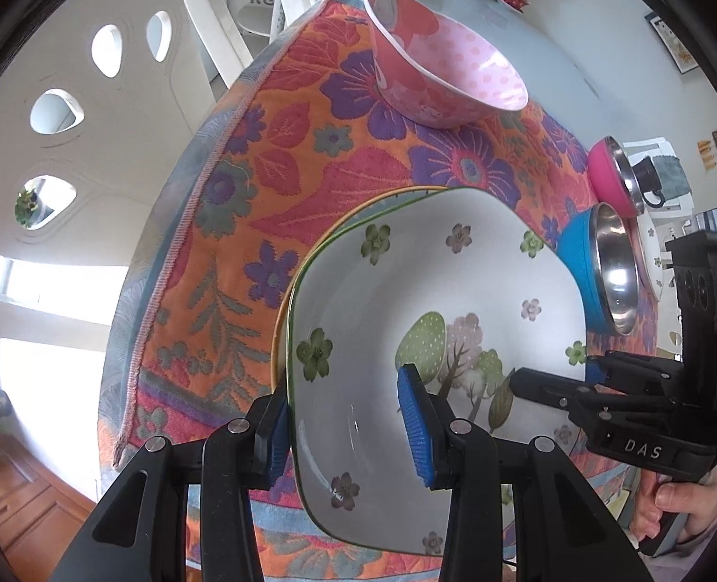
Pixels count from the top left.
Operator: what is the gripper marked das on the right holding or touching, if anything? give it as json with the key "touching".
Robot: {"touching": "white plate with a tree print"}
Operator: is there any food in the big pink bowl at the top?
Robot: no, none that i can see
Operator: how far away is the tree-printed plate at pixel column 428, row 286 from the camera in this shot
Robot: Looks like 150 millimetres.
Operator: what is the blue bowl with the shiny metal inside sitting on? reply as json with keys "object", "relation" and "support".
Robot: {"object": "blue bowl", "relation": "on", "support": "floral tablecloth"}
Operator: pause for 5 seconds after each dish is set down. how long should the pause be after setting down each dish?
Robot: the pause should be 5 seconds.
